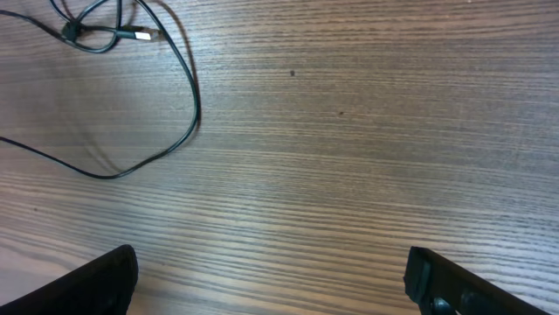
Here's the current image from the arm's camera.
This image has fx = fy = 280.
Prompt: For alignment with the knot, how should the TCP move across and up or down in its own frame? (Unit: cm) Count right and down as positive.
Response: [-17.0, -7.1]

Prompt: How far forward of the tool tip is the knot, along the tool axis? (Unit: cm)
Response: 18.2

